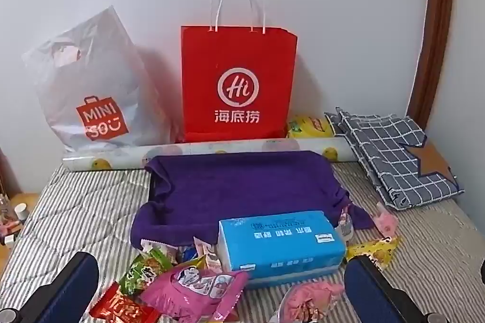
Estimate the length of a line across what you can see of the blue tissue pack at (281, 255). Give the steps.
Real size: about 9.4 cm
Opposite edges: (277, 214), (284, 283)
Apparent size = sqrt((284 - 277)^2 + (283 - 214)^2) = 69 px
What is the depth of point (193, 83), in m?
0.572
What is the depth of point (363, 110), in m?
0.766
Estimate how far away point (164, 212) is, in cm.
47.7
